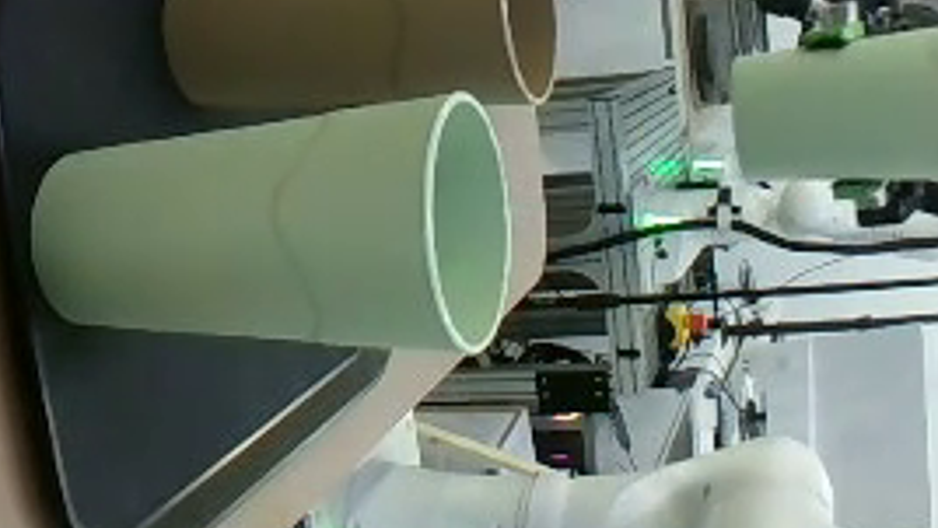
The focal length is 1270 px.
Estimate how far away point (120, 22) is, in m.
0.503
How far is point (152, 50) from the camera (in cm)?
52.4
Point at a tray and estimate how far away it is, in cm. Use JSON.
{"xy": [159, 431], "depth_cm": 52.2}
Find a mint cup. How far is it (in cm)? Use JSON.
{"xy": [351, 225], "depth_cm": 38.5}
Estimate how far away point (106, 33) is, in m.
0.493
